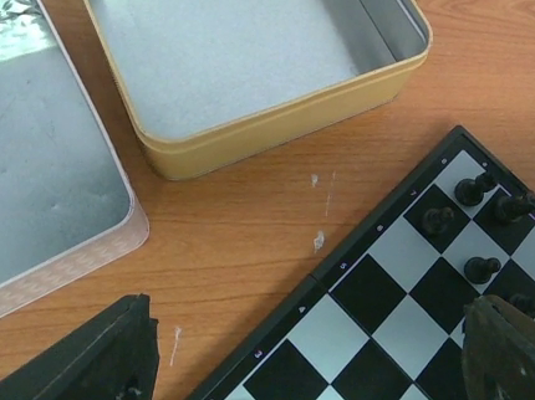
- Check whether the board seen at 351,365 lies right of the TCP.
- Yes
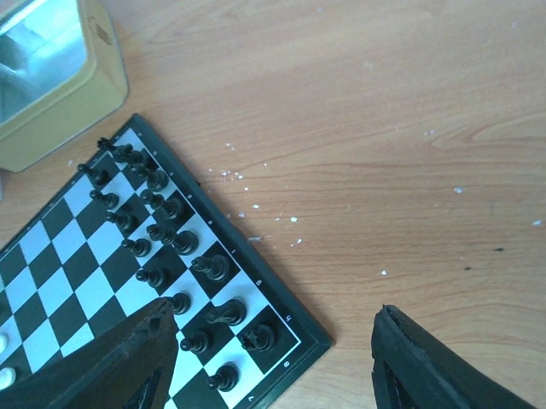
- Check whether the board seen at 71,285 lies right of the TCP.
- No
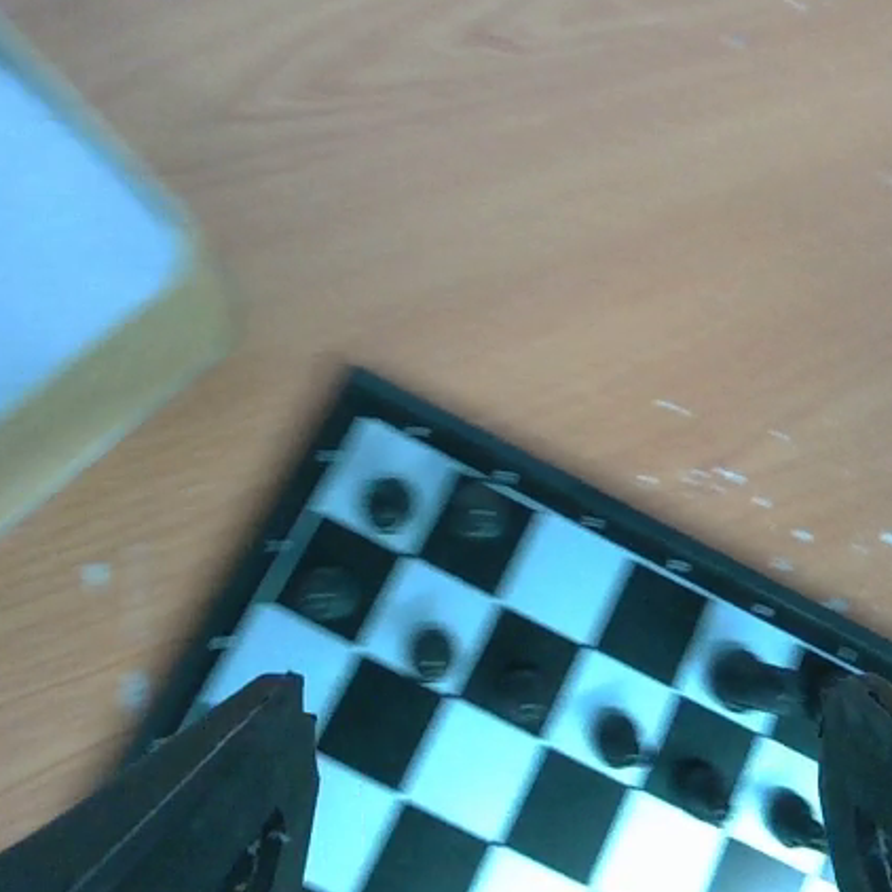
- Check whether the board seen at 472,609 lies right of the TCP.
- No
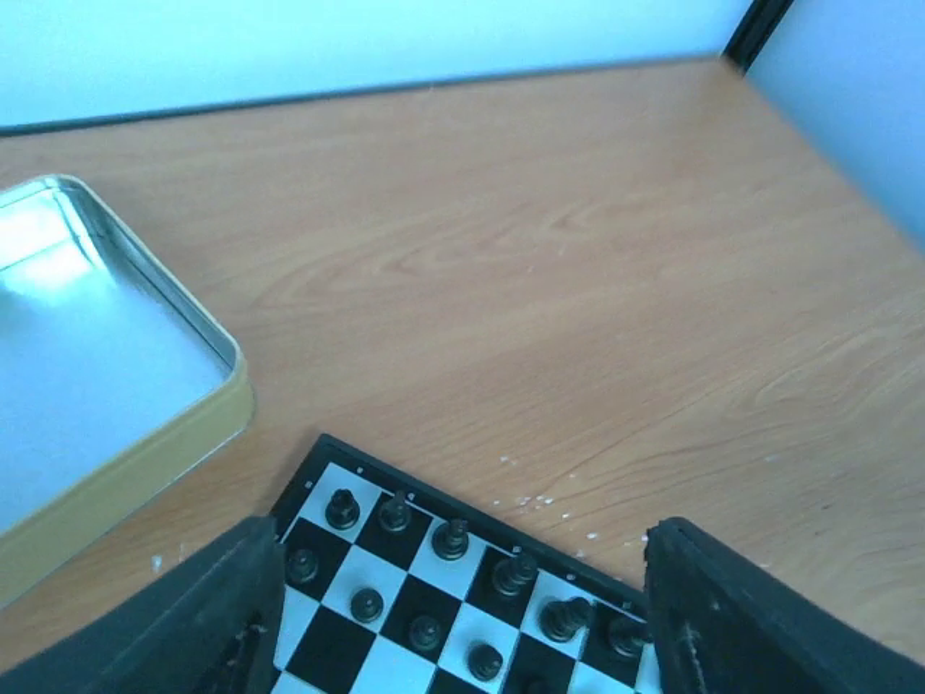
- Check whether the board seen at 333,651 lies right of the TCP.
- No
